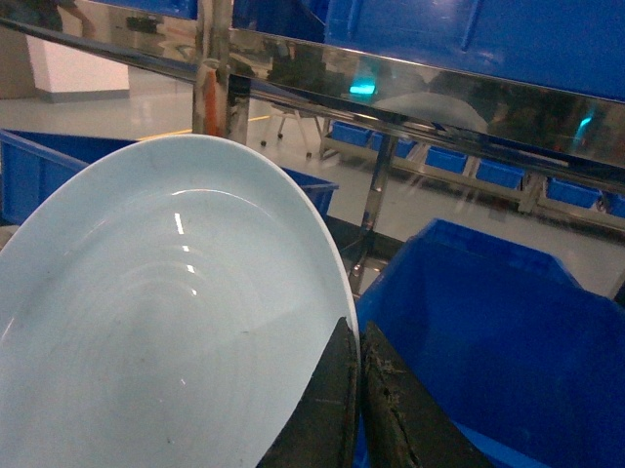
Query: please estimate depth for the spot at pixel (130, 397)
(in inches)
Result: 5.5
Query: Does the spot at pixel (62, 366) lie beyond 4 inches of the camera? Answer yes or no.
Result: Yes
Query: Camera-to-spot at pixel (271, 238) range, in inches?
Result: 5.4
